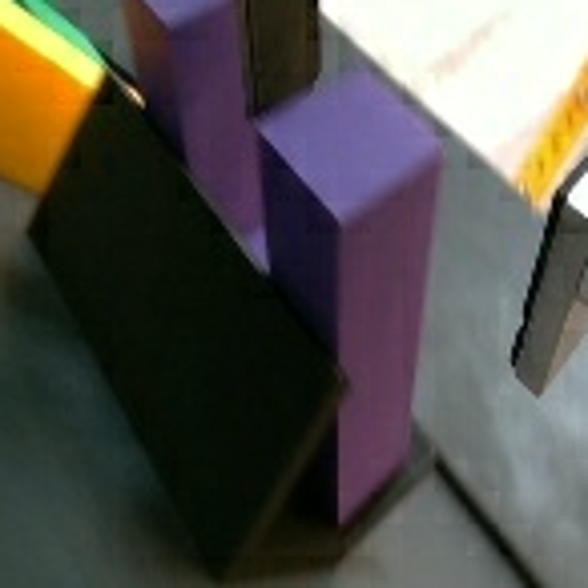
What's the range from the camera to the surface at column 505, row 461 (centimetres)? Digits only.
36.3
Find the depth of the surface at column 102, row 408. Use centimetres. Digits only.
17.2
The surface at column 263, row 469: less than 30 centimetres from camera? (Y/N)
Y
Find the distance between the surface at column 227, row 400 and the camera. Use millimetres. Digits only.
160
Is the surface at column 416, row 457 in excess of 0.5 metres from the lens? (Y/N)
N
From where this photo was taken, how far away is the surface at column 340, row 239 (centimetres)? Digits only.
12.8
